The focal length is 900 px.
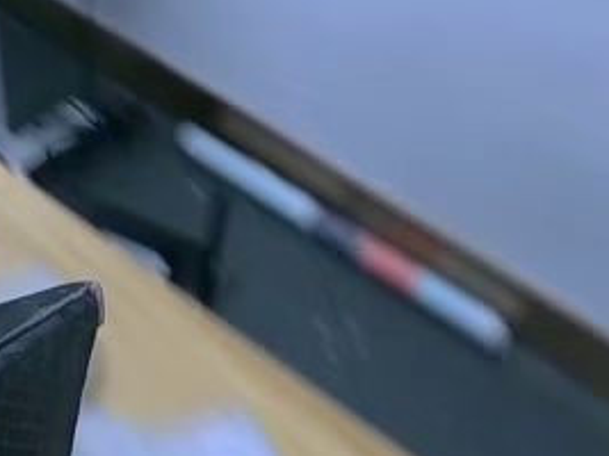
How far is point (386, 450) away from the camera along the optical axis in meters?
0.321

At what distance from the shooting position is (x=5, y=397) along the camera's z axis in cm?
7.8

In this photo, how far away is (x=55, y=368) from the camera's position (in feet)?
0.299

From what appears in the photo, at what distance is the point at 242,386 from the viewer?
33.5cm

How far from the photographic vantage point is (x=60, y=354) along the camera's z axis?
0.093 metres

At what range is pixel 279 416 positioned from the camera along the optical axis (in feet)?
1.073
